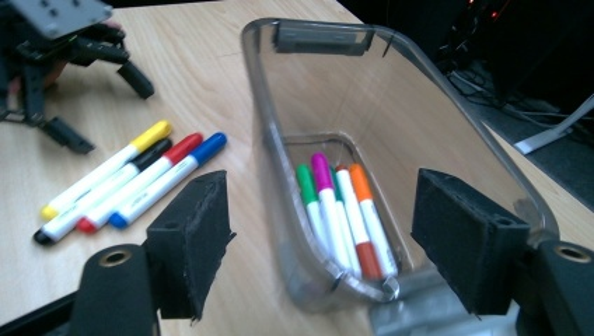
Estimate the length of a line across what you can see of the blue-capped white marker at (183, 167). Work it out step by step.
Real span ≈ 13.3 cm
Opposite edges: (113, 225), (225, 134)
Apparent span = sqrt((225 - 113)^2 + (225 - 134)^2) = 144 px
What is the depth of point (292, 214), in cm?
15.1
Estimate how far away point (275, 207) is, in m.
0.27
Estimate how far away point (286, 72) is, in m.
0.30
